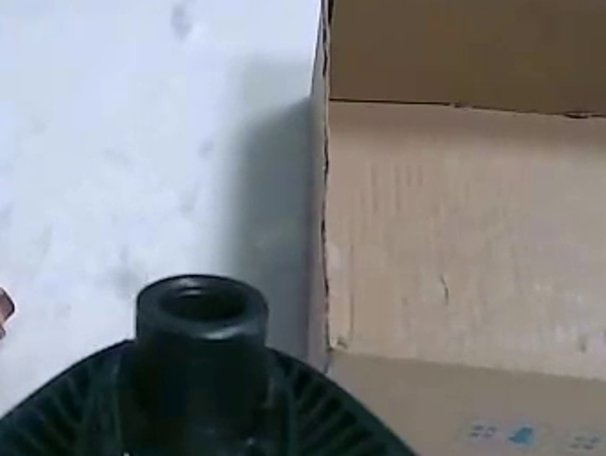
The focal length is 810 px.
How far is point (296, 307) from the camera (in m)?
0.227
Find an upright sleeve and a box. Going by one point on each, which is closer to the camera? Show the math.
Upright sleeve: at (198, 440), depth ≈ 11.9 cm
Box: at (486, 433), depth ≈ 17.5 cm
Compare the depths: 11.9 < 17.5
Closer: upright sleeve
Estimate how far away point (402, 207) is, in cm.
25.0
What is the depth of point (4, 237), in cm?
24.3
